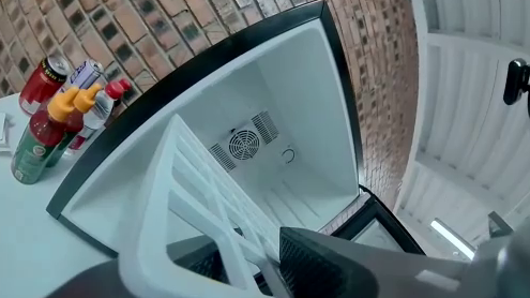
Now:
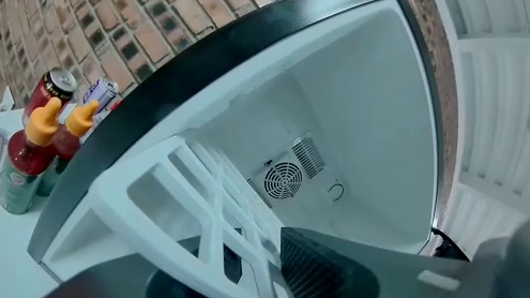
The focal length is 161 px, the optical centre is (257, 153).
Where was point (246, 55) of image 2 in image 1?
[211, 70]
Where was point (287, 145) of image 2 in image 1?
[247, 116]
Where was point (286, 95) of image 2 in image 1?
[247, 77]
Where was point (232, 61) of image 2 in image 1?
[204, 74]
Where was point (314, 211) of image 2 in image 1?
[270, 171]
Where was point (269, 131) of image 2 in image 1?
[232, 105]
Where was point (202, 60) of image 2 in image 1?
[189, 73]
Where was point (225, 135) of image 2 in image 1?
[197, 108]
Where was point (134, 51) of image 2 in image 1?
[114, 32]
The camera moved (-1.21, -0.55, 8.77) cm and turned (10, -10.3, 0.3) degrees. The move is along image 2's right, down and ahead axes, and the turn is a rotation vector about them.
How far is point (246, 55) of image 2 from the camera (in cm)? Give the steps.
In image 1: (211, 70)
Lens distortion: too large to triangulate
Depth by eye ≈ 7.1 cm
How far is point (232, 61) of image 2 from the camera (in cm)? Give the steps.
In image 1: (204, 74)
Lens distortion: too large to triangulate
Depth by eye ≈ 7.1 cm
